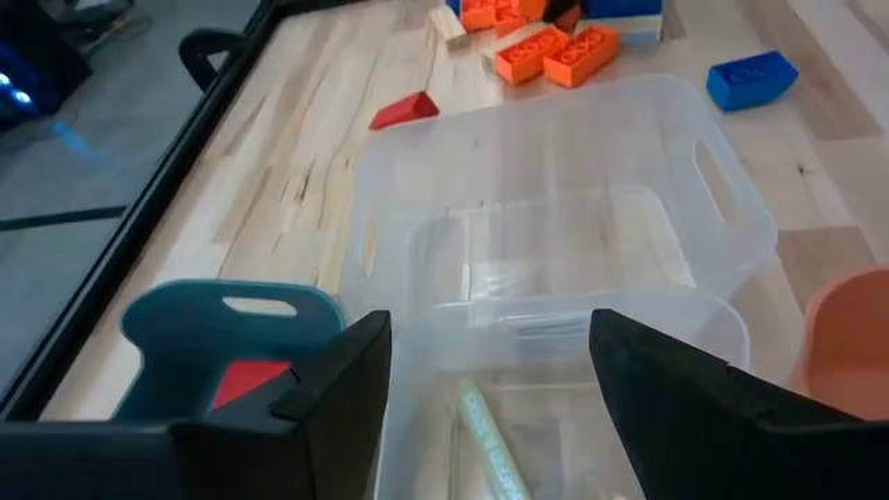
> Should the hand be moved left or right to match up with the red block @ (414, 109)?
Left
> After a 500 mm push forward along its pointing axis, is the end effector still shy of the red block @ (414, 109)?
No
> In its own camera frame, must the tool tip rise or drop to point straight at the red block @ (414, 109)?
Up
